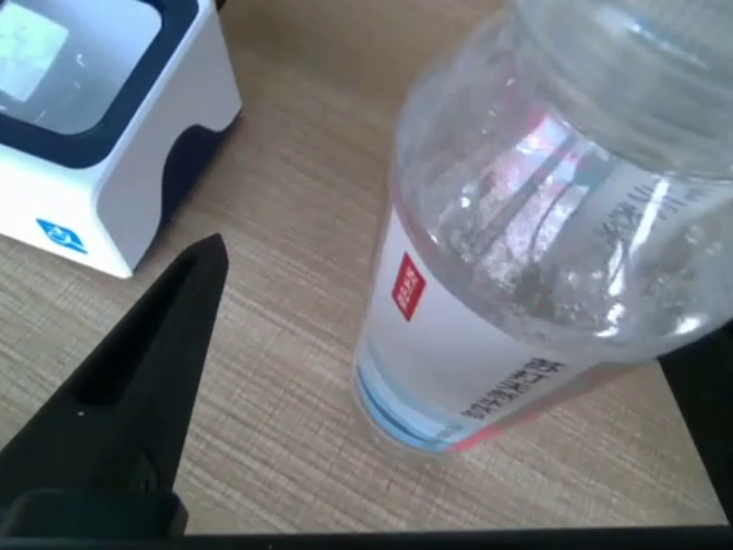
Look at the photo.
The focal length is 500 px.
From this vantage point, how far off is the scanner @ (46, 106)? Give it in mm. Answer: approximately 203 mm
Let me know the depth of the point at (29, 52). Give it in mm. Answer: approximately 208 mm
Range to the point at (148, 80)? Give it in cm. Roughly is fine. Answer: approximately 21 cm
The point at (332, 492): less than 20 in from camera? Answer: yes
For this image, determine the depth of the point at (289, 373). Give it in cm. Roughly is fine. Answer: approximately 21 cm
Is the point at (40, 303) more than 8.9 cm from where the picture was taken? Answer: yes
